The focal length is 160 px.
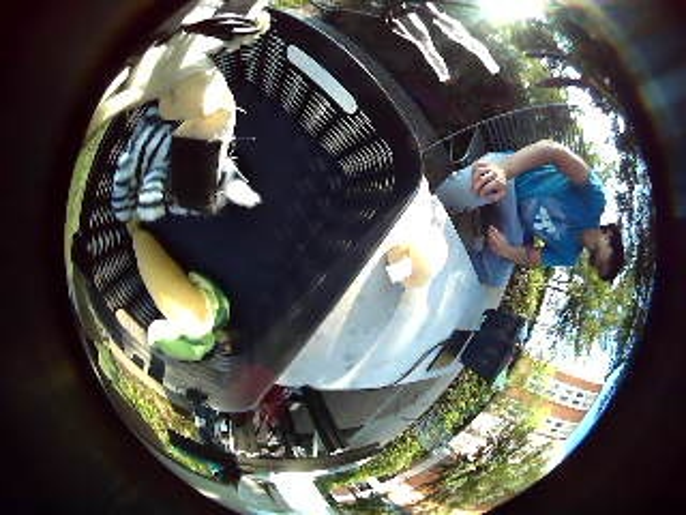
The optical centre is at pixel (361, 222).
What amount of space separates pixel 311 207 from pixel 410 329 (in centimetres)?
43.0

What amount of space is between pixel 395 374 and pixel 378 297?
0.393 meters

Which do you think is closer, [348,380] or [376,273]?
[376,273]

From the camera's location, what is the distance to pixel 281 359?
4.49 inches

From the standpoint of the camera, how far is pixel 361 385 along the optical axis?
388mm

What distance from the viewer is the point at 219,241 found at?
176 millimetres

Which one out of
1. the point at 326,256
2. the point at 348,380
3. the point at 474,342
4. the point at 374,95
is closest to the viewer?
the point at 374,95

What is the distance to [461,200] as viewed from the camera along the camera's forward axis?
0.505m

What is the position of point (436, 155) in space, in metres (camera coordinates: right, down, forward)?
(0.611, -0.650, 1.103)

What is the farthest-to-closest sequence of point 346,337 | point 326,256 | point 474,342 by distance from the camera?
point 474,342 → point 346,337 → point 326,256

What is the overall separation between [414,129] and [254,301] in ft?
4.173

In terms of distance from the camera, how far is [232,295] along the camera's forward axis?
0.631 feet

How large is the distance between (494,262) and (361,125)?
0.918 meters

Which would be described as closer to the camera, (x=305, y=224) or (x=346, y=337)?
(x=305, y=224)

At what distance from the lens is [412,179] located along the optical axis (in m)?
0.147

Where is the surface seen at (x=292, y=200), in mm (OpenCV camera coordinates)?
(-94, -54, 218)

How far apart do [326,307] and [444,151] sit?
4.907 feet

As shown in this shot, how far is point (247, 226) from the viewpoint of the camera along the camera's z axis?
0.193m

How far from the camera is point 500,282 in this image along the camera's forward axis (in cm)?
66.9

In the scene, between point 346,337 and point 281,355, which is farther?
point 346,337

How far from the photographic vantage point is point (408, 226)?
1.156 ft

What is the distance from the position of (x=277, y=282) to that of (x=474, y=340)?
127.4cm

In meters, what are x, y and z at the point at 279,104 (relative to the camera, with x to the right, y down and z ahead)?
(-0.110, -0.188, 0.169)
